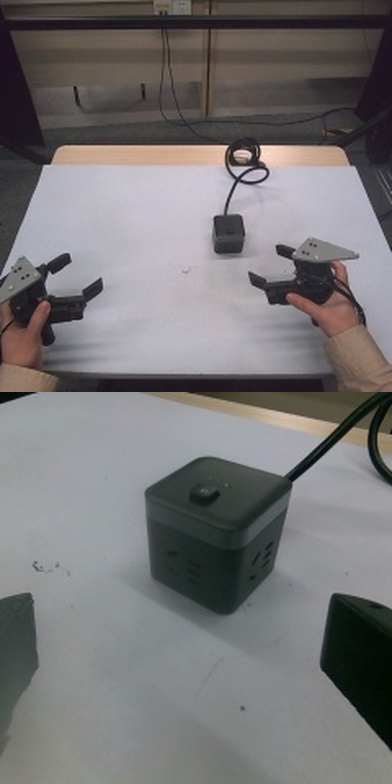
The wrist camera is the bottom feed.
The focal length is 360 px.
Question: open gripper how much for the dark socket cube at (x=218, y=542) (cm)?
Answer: 7.4

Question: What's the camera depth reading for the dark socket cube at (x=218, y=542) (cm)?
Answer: 16.3

